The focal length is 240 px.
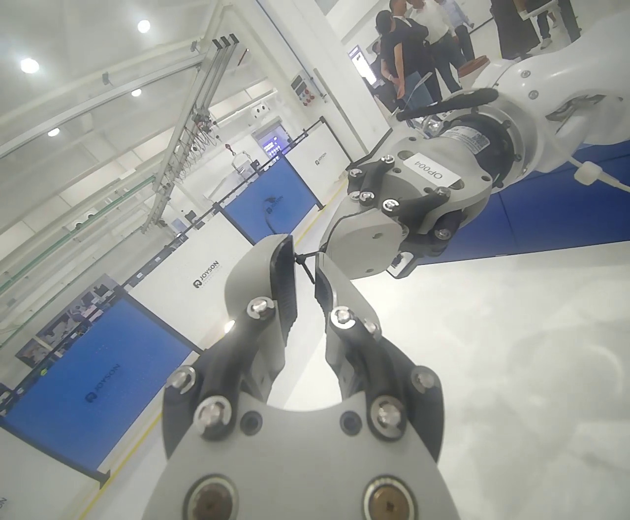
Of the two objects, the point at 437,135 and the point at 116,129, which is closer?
the point at 437,135

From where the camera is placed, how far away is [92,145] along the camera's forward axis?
13.629 ft

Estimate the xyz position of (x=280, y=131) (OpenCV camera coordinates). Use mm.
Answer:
(-539, -2753, 5012)

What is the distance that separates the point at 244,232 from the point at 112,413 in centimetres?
242.7

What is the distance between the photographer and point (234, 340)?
0.265ft

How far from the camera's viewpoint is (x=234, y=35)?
3.762 m

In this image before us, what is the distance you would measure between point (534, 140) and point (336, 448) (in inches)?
9.52

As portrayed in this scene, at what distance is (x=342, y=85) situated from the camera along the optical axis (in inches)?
156.75

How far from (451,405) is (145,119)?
6211 mm

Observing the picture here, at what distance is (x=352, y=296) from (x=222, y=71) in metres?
5.481

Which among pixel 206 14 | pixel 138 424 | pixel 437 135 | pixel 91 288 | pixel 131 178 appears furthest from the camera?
pixel 131 178

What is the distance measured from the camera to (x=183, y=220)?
5.441 metres

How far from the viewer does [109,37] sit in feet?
9.383

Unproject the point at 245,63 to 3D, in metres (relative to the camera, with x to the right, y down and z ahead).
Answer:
(-1.275, -4.155, 4.807)

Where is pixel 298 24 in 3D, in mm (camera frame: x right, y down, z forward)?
(-124, -3656, 3461)

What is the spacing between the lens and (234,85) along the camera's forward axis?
492.1 cm

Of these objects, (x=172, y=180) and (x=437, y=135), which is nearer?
(x=437, y=135)

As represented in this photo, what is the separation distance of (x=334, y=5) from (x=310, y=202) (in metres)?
4.713

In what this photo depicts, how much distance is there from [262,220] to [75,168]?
152.06 inches

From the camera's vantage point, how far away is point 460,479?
0.264m

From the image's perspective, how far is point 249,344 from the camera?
0.265 feet

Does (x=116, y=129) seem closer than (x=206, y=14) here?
No

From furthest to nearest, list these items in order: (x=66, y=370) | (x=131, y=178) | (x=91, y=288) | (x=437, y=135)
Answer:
1. (x=131, y=178)
2. (x=91, y=288)
3. (x=66, y=370)
4. (x=437, y=135)
